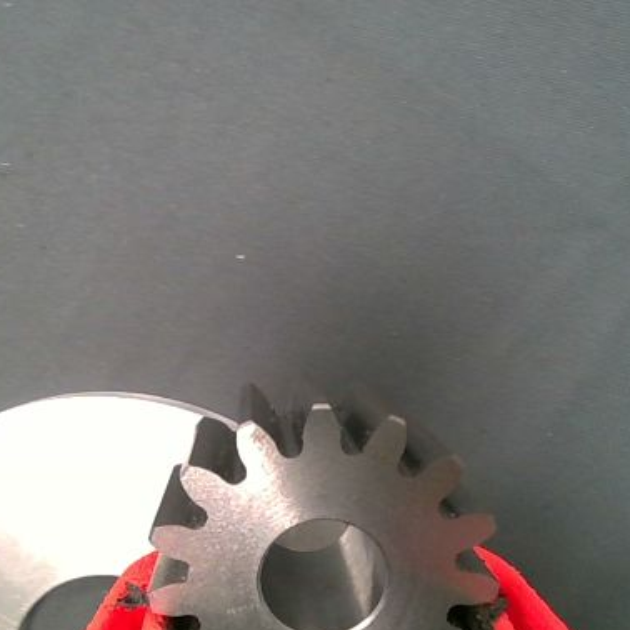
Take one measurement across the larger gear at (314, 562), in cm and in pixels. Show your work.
Real size ≈ 3.6 cm
Opposite edges: (163, 509), (449, 611)
Size in the image = √((449 - 163)² + (611 - 509)²) = 304 px
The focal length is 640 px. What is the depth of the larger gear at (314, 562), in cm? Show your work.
Depth = focal length · real size / size in the image = 640 · 3.6 / 304 = 7.6 cm
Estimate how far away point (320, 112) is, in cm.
14.6
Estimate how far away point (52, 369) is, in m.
0.155
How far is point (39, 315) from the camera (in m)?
0.153
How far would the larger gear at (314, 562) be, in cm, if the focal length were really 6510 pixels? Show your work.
Depth = focal length · real size / size in the image = 6510 · 3.6 / 304 = 77.1 cm
